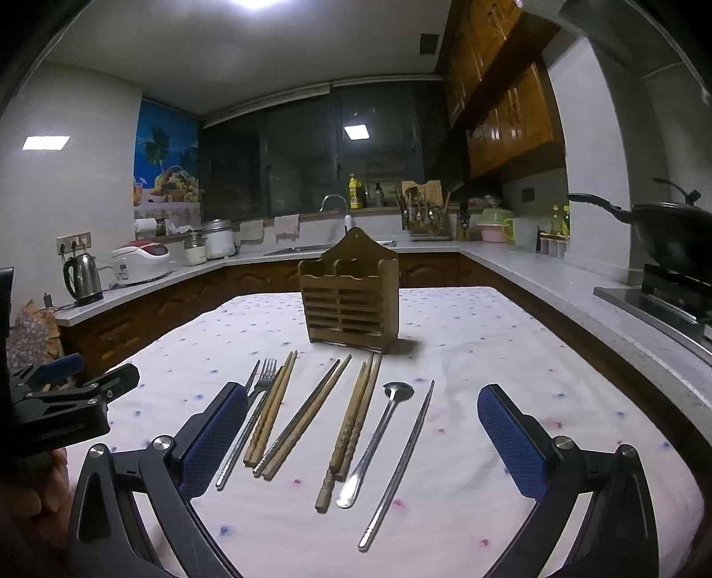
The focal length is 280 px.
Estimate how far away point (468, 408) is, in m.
0.255
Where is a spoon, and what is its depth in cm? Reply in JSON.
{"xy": [399, 392], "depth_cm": 30.1}
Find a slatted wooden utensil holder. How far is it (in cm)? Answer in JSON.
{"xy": [349, 287], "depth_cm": 39.3}
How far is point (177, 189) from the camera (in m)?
1.791
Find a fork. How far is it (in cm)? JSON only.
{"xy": [268, 374], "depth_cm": 35.6}
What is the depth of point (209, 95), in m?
1.552
